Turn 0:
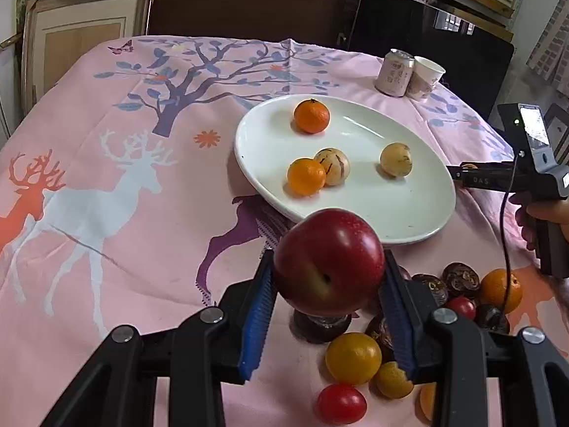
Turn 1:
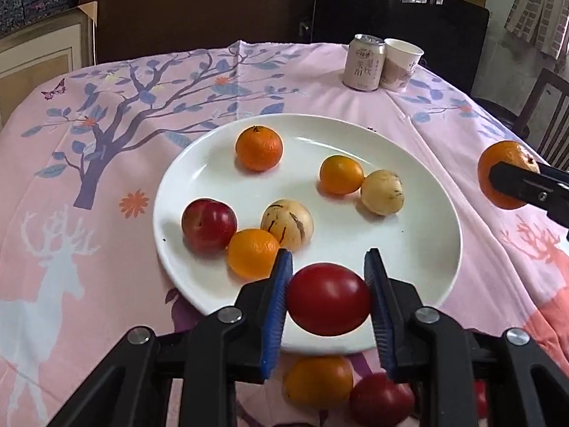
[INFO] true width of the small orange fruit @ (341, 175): 41 millimeters
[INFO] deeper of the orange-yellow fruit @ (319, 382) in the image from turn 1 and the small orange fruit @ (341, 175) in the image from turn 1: the small orange fruit
